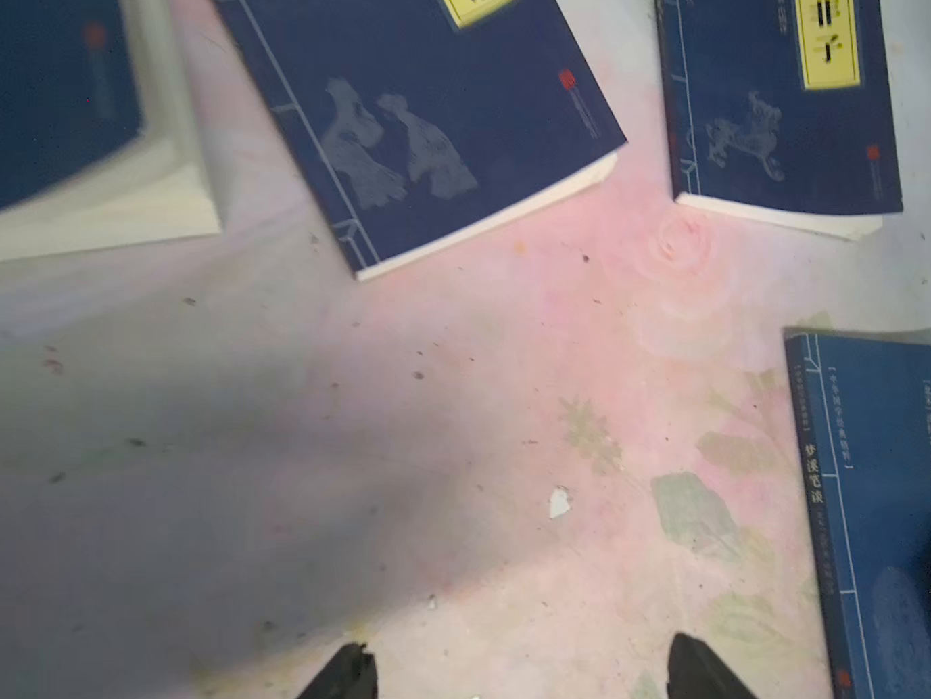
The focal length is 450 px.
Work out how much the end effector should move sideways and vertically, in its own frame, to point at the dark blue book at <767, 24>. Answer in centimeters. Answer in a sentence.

To center the dark blue book at <767, 24> on the tool axis, the gripper moves 14.2 centimeters right and 14.5 centimeters up.

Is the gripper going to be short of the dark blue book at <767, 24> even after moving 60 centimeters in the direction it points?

No.

